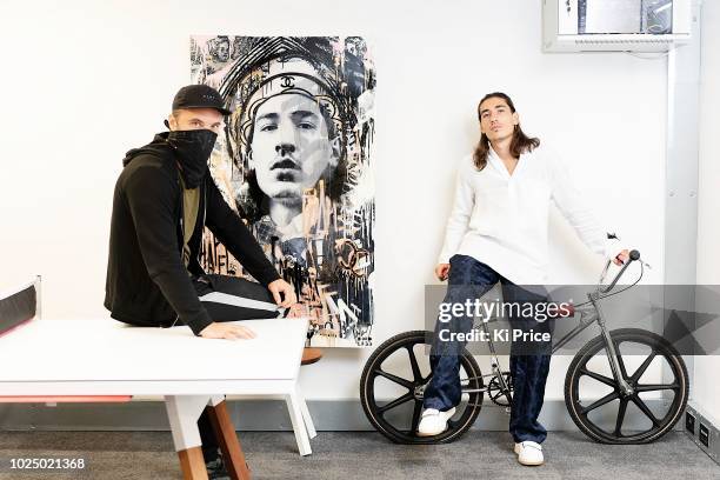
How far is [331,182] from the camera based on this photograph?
3.56 metres

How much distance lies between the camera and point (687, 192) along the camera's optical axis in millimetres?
3605

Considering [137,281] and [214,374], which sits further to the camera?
[137,281]

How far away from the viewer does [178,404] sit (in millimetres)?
2248

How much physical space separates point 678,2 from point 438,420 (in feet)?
6.58

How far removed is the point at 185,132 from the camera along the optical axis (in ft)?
9.05

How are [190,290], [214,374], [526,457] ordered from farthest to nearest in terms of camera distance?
[526,457], [190,290], [214,374]

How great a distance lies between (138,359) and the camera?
221 centimetres

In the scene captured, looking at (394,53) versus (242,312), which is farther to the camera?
(394,53)

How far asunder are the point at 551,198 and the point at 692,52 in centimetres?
90

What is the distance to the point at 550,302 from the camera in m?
3.42

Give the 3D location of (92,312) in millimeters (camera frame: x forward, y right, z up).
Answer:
(3709, -1233, -333)

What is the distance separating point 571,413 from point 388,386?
82 cm

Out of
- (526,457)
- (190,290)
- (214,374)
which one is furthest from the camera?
(526,457)

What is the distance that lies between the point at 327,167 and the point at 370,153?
197 millimetres

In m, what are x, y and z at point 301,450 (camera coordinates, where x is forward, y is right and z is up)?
(2.80, -0.20, -0.73)

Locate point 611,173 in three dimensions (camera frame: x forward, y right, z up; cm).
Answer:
(364, 114, 30)

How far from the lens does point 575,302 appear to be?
12.0ft

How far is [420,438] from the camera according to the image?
353 centimetres

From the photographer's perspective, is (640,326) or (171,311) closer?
(171,311)

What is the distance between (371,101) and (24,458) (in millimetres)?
2114

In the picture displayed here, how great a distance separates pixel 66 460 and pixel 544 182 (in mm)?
2317

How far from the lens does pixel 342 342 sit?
3.62 metres
